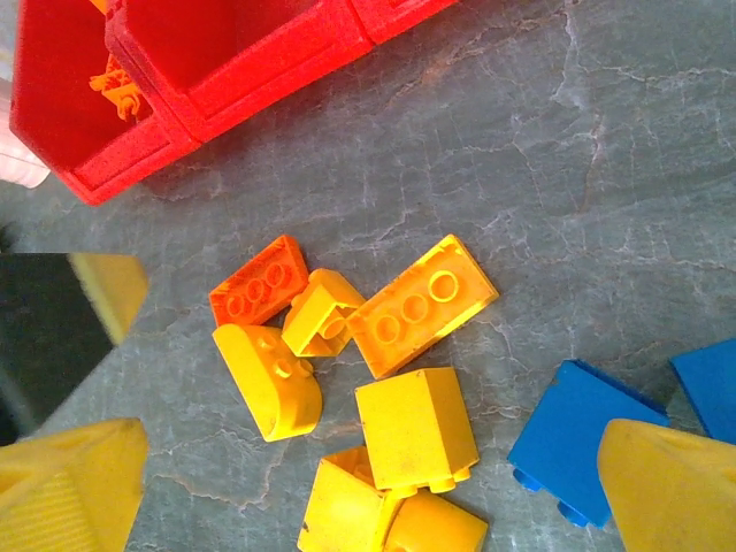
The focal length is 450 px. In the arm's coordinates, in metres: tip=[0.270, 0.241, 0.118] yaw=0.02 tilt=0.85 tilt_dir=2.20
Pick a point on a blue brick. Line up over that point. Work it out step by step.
Blue brick: pixel (553, 454)
Where the gripper would land: (513, 406)
Offset right in the picture ≈ 0.020 m
Offset up in the picture ≈ -0.011 m
Picture right, in the arm's axes = (cos(yaw), sin(yaw)) = (cos(0.02), sin(0.02)) = (1.000, 0.020)
Picture up, in the arm's axes = (-sin(yaw), cos(yaw)) = (-0.020, 1.000)
Move = offset right * picture right + offset up * picture up = 0.020 * (1.000, 0.020) + (-0.011) * (-0.020, 1.000) = (0.020, -0.011) m
Goal = tip + move = (0.270, 0.241) + (0.020, -0.011) = (0.290, 0.230) m
Length of the move = sqrt(0.020^2 + (-0.011)^2) = 0.023 m
Lined up to begin with (within 0.02 m)? 0.023 >= 0.02, so no
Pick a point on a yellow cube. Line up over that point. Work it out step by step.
Yellow cube: pixel (420, 443)
Where the gripper would land: (513, 406)
Offset right in the picture ≈ -0.026 m
Offset up in the picture ≈ -0.011 m
Picture right, in the arm's axes = (cos(yaw), sin(yaw)) = (cos(0.02), sin(0.02)) = (1.000, 0.020)
Picture up, in the arm's axes = (-sin(yaw), cos(yaw)) = (-0.020, 1.000)
Move = offset right * picture right + offset up * picture up = -0.026 * (1.000, 0.020) + (-0.011) * (-0.020, 1.000) = (-0.026, -0.012) m
Goal = tip + move = (0.270, 0.241) + (-0.026, -0.012) = (0.244, 0.229) m
Length of the move = sqrt((-0.026)^2 + (-0.012)^2) = 0.029 m
Lined up to begin with (within 0.02 m)? 0.029 >= 0.02, so no
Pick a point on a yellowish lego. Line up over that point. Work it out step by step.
Yellowish lego: pixel (277, 384)
Where the gripper would land: (513, 406)
Offset right in the picture ≈ -0.097 m
Offset up in the picture ≈ 0.008 m
Picture right, in the arm's axes = (cos(yaw), sin(yaw)) = (cos(0.02), sin(0.02)) = (1.000, 0.020)
Picture up, in the arm's axes = (-sin(yaw), cos(yaw)) = (-0.020, 1.000)
Move = offset right * picture right + offset up * picture up = -0.097 * (1.000, 0.020) + 0.008 * (-0.020, 1.000) = (-0.097, 0.006) m
Goal = tip + move = (0.270, 0.241) + (-0.097, 0.006) = (0.173, 0.247) m
Length of the move = sqrt((-0.097)^2 + 0.006^2) = 0.097 m
Lined up to begin with (within 0.02 m)? 0.097 >= 0.02, so no
